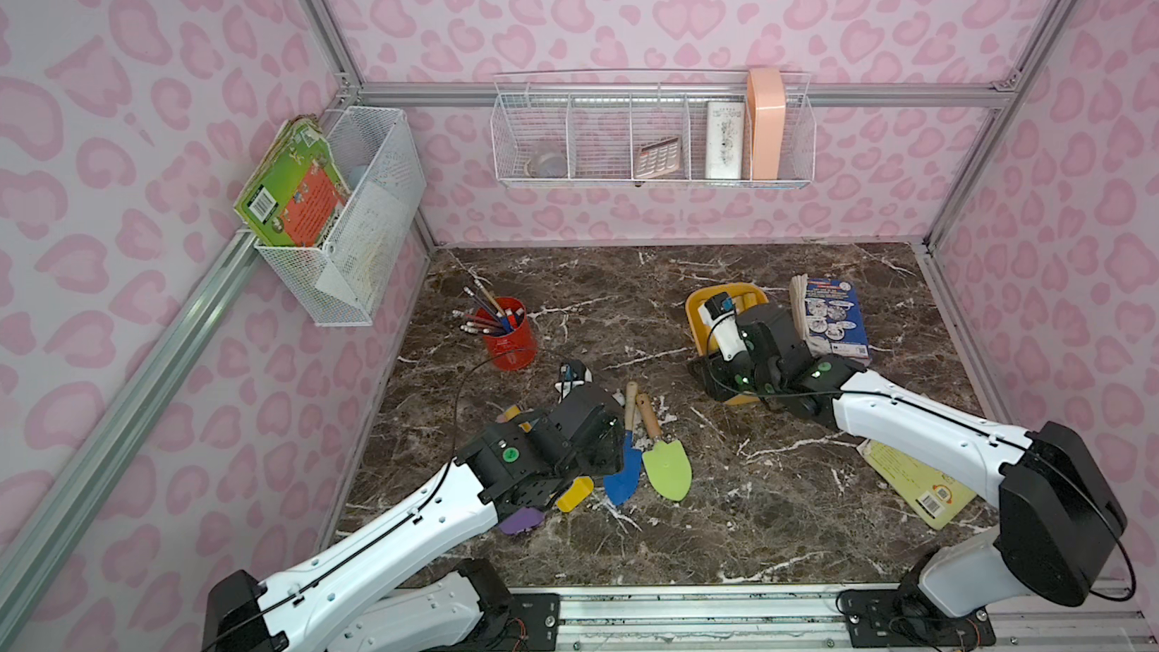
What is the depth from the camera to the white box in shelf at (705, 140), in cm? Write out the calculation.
Physical size ≈ 13.6 cm
Edge pixels: (705, 101), (705, 178)
Size in the image = 178 - 101 = 77 px
Focal length ≈ 530 px
Depth = focal length · physical size / size in the image = 530 · 13.6 / 77 = 93.6 cm
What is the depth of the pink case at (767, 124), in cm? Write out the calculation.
Physical size ≈ 18.0 cm
Edge pixels: (767, 68), (767, 179)
Size in the image = 179 - 68 = 111 px
Depth = focal length · physical size / size in the image = 530 · 18.0 / 111 = 85.9 cm
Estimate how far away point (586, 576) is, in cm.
79.0
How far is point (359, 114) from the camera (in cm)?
91.7
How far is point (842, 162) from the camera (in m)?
1.113
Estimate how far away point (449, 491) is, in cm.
48.6
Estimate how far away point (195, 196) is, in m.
0.661
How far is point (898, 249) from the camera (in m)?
1.228
